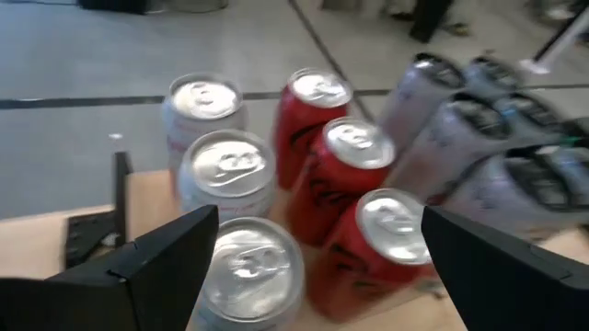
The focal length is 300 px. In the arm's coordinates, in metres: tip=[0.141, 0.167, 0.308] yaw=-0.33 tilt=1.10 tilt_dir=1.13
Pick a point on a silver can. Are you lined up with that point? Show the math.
Silver can: pixel (227, 168)
Going straight down, the gripper lands at: (289, 284)
Offset right in the picture ~ -0.043 m
Offset up in the picture ~ 0.066 m
Picture right, in the arm's axes = (cos(yaw), sin(yaw)) = (cos(-0.33), sin(-0.33)) = (0.946, -0.324)
Picture up, in the arm's axes = (-sin(yaw), cos(yaw)) = (0.324, 0.946)
Move = offset right * picture right + offset up * picture up = -0.043 * (0.946, -0.324) + 0.066 * (0.324, 0.946) = (-0.019, 0.076) m
New position = tip + move = (0.141, 0.167) + (-0.019, 0.076) = (0.122, 0.243) m
Distance to move = sqrt((-0.019)**2 + 0.076**2) = 0.078 m
Lined up (within 0.02 m)? 0.078 >= 0.02, so no
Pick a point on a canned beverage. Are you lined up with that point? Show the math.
Canned beverage: pixel (351, 157)
Going straight down, the gripper lands at: (289, 284)
Offset right in the picture ~ 0.040 m
Offset up in the picture ~ 0.090 m
Picture right, in the arm's axes = (cos(yaw), sin(yaw)) = (cos(-0.33), sin(-0.33)) = (0.946, -0.324)
Picture up, in the arm's axes = (-sin(yaw), cos(yaw)) = (0.324, 0.946)
Move = offset right * picture right + offset up * picture up = 0.040 * (0.946, -0.324) + 0.090 * (0.324, 0.946) = (0.067, 0.072) m
New position = tip + move = (0.141, 0.167) + (0.067, 0.072) = (0.208, 0.239) m
Distance to move = sqrt(0.067**2 + 0.072**2) = 0.098 m
Lined up (within 0.02 m)? 0.098 >= 0.02, so no
